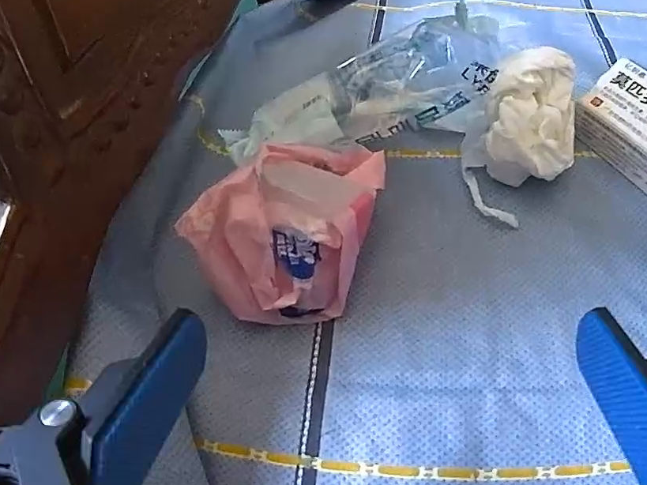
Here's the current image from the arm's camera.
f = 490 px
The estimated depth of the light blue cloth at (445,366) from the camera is 17.1 cm.
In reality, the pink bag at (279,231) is 6.1 cm wide.
